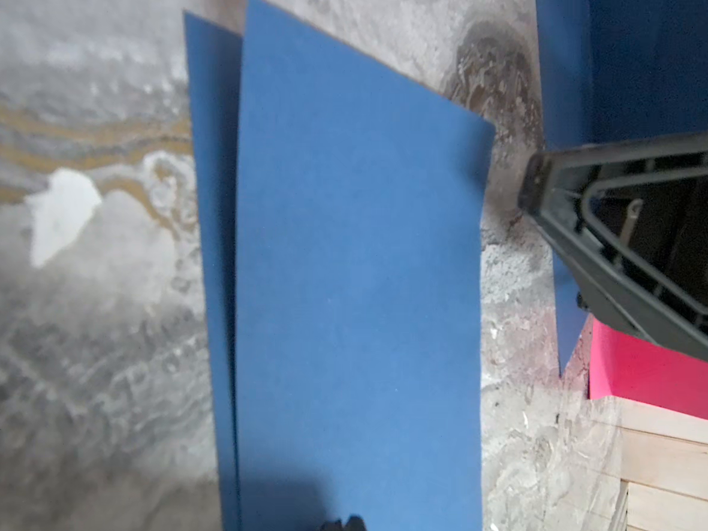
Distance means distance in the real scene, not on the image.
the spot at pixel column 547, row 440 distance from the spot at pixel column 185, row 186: 24.5 cm
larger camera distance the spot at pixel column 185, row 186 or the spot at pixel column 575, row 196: the spot at pixel column 575, row 196
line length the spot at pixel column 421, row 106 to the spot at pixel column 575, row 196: 4.8 cm
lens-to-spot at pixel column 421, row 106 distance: 12.0 cm
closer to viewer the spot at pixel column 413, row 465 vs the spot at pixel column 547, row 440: the spot at pixel column 413, row 465
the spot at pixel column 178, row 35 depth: 6.7 cm
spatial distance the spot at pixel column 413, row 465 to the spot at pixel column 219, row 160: 9.6 cm
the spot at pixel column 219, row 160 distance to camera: 7.2 cm
